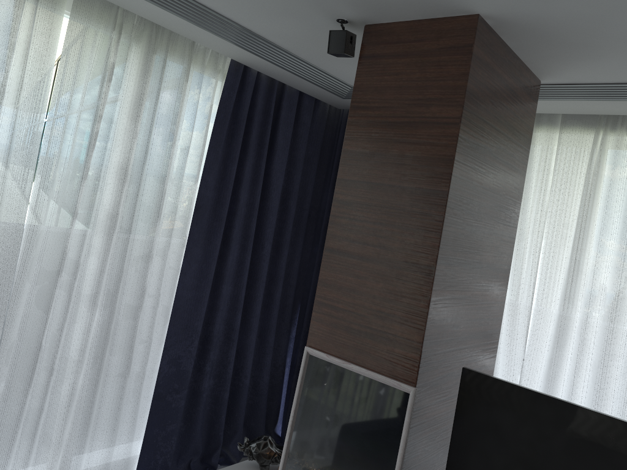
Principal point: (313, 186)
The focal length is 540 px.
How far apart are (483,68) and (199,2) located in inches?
48.6

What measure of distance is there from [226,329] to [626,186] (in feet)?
8.16

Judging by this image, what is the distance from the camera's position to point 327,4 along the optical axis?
2.12 m

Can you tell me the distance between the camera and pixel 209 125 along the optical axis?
3156 millimetres

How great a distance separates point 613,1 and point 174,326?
2657 millimetres

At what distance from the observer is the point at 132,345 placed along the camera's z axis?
290cm

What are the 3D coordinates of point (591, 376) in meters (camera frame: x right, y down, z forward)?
(1.49, 1.02, 2.90)

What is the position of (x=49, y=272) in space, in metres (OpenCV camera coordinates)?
(-1.23, 0.40, 2.53)

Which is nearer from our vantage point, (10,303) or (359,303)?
(359,303)

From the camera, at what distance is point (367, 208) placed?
6.93ft

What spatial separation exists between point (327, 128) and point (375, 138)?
6.35 feet

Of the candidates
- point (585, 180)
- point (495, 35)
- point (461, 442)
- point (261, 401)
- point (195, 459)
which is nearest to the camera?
point (461, 442)

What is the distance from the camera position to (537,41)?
211 centimetres

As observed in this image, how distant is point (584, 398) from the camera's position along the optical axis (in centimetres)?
291

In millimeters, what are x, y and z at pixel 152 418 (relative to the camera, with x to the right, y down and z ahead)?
(-921, 1332, 3101)

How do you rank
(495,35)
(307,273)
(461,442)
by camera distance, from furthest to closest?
(307,273)
(495,35)
(461,442)

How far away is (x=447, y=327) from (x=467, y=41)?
106 cm

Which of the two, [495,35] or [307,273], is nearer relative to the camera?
[495,35]

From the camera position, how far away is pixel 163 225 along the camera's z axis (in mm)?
3049

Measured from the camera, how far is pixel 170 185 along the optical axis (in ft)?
10.0

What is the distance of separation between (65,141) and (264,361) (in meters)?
2.03

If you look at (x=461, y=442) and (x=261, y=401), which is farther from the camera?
(x=261, y=401)

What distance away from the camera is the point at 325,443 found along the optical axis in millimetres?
2039
